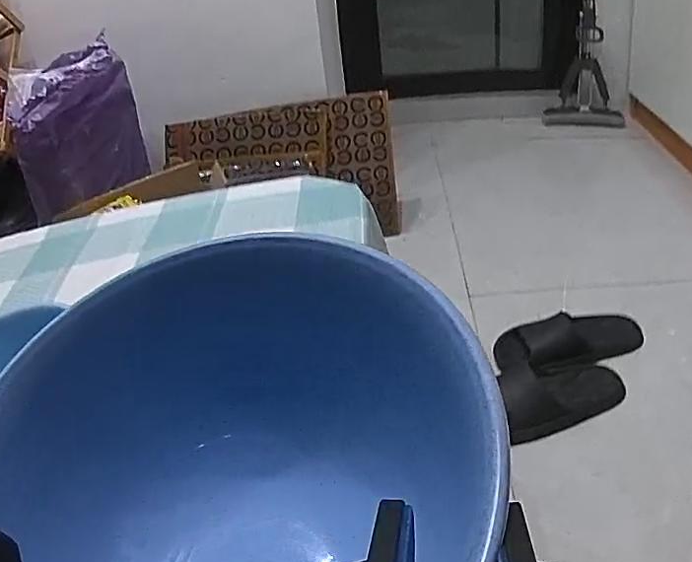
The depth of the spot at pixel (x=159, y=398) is 0.209 meters.
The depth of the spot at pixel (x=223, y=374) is 0.208 meters.
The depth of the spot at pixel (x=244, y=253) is 0.197 meters.
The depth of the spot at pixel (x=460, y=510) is 0.134 meters.
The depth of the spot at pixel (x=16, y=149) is 1.026 meters.
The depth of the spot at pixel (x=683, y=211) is 1.357 meters.
